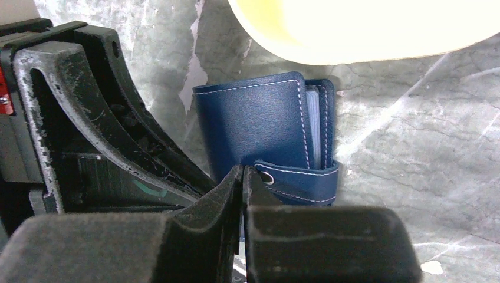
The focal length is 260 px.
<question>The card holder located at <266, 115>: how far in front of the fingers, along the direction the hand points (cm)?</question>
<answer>1.3</answer>
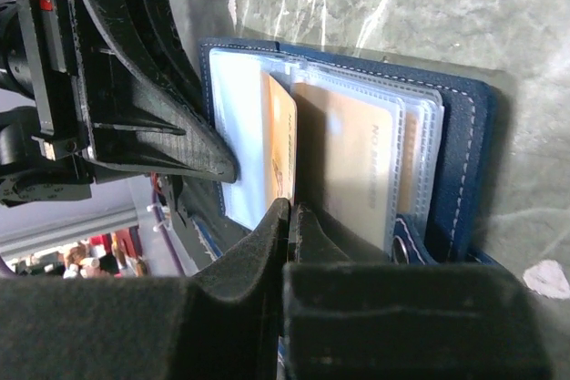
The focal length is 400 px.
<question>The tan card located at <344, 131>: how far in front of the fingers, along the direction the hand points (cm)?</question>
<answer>0.9</answer>
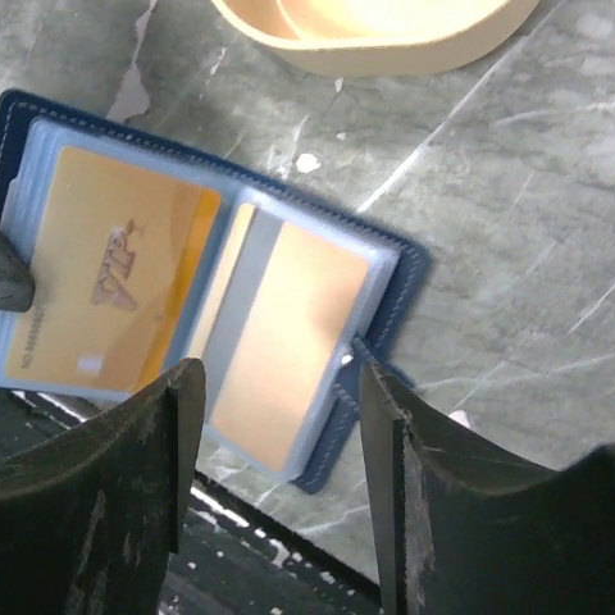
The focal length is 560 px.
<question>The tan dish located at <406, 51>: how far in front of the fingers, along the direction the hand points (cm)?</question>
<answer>6.7</answer>
